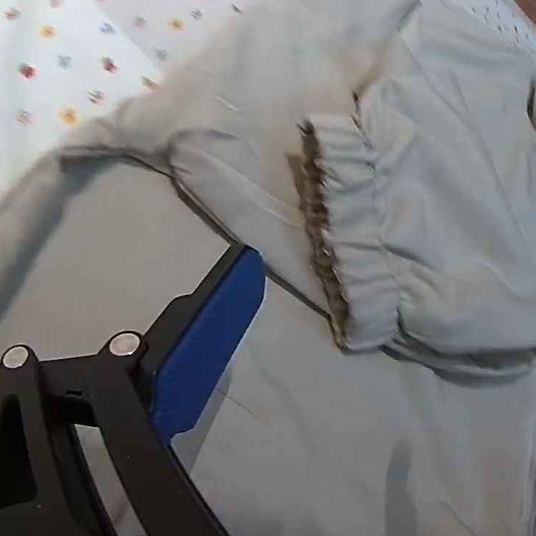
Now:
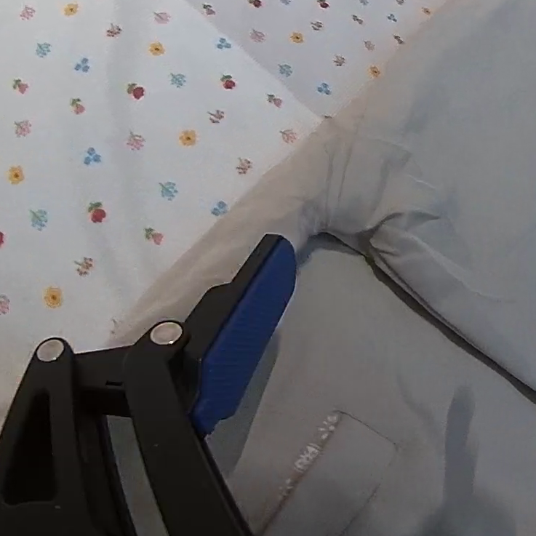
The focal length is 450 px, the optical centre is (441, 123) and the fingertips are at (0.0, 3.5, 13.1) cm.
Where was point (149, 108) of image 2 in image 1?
[37, 87]
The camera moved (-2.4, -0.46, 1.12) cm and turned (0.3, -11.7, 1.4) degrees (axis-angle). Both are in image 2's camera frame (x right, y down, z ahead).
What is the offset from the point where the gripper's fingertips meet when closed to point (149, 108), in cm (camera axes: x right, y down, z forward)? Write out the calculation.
Same point in image 1: (37, 87)
Lens distortion: too large to triangulate
Estimated depth: about 14.8 cm
Right of the camera: about -11.4 cm
Down from the camera: about -0.6 cm
From the fingertips = (right, down, depth) - fingertips = (-11.4, -0.6, 14.8) - (0.0, 3.5, 13.1) = (-11.4, -4.1, 1.7) cm
Would closing now pinch that exact spot? no
